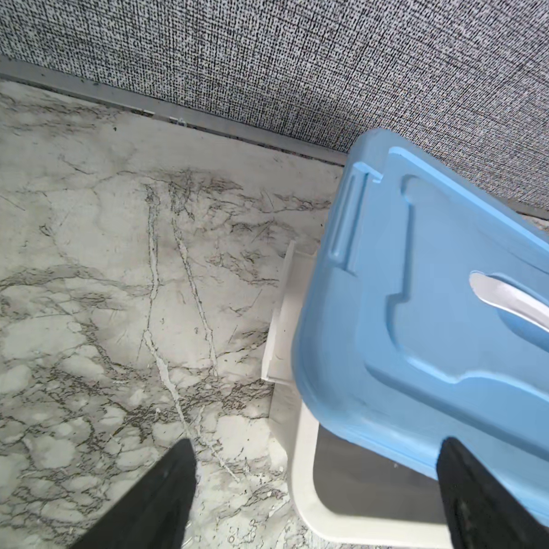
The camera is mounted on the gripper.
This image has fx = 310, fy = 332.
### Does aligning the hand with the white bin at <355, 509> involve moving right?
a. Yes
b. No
a. Yes

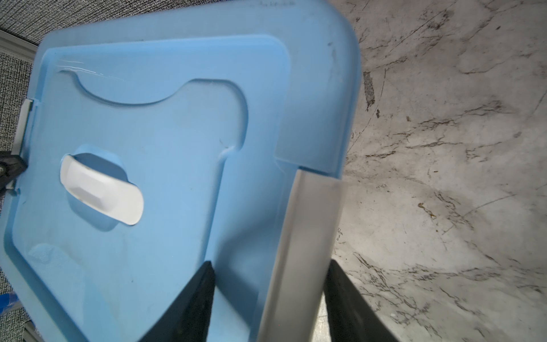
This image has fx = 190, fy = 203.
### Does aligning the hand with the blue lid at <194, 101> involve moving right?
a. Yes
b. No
b. No

